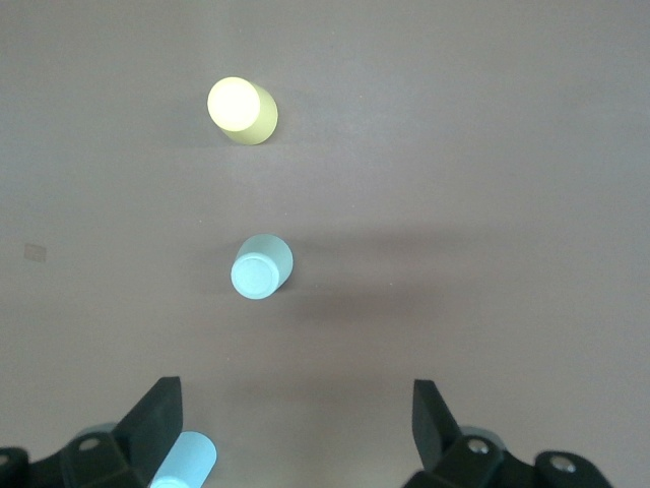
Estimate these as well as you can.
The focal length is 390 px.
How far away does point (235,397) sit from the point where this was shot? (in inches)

roughly 22.7 in

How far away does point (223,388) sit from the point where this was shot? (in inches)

roughly 22.6 in

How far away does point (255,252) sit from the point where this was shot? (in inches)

roughly 18.0 in

